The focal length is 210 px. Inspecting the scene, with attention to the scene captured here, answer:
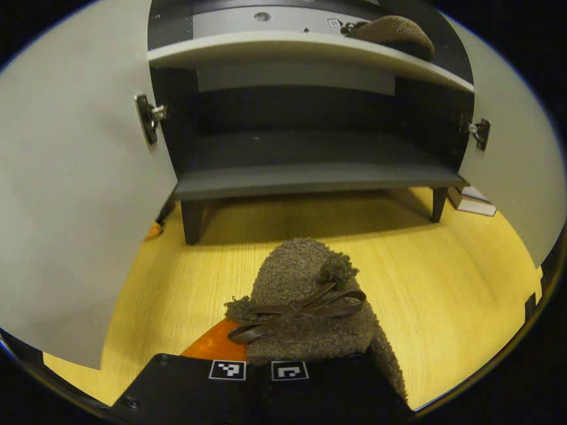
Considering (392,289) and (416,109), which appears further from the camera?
(416,109)

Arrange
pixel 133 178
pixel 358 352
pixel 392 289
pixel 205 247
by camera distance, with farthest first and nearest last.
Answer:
pixel 205 247, pixel 392 289, pixel 133 178, pixel 358 352

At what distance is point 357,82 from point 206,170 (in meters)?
0.421

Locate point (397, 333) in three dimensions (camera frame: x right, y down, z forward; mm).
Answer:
(142, 161, 183)

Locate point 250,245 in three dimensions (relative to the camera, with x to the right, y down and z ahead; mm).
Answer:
(-48, 56, 305)

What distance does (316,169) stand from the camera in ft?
0.836

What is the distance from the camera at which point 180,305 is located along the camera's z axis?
0.219 m

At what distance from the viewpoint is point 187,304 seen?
0.222 m

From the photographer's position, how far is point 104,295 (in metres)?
0.087

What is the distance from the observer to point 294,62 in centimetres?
34.7

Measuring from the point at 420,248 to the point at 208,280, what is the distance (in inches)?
13.20

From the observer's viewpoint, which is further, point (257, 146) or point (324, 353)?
point (257, 146)

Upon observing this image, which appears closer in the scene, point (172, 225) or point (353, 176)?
point (353, 176)

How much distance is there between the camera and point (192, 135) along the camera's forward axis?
36.3 cm

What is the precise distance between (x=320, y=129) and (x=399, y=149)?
176 mm

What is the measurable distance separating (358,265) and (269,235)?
145 millimetres

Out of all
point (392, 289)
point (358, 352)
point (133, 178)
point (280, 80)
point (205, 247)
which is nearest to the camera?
point (358, 352)

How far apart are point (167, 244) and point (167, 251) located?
1.8 centimetres

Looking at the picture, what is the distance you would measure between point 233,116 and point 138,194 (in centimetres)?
34.4

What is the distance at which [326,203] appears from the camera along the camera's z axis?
0.388 m

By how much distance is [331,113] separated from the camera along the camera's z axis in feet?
1.382

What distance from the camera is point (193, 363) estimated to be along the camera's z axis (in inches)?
2.37

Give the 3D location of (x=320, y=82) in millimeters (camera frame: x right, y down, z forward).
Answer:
(93, -333, 381)
